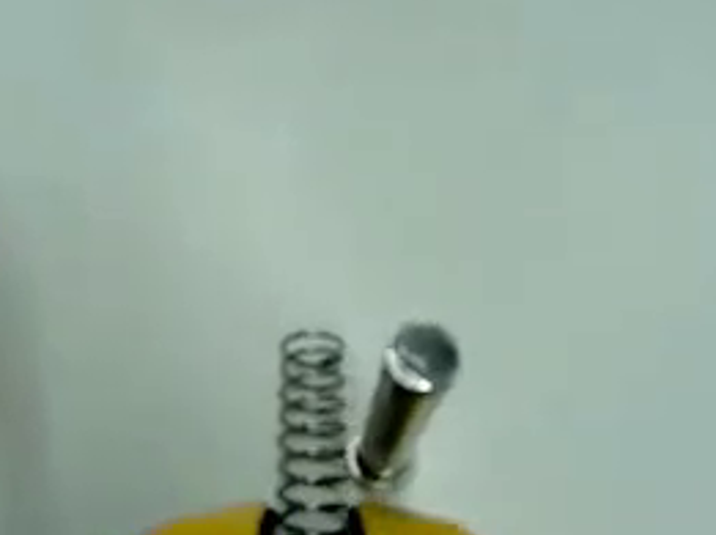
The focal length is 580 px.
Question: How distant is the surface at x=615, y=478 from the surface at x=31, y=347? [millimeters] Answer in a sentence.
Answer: The vector from the surface at x=31, y=347 to the surface at x=615, y=478 has a length of 159mm.

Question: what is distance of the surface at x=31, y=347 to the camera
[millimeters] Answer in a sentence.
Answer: The surface at x=31, y=347 appears at a camera distance of 140mm.

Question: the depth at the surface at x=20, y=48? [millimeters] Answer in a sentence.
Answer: In camera coordinates, the surface at x=20, y=48 has a depth of 223mm.

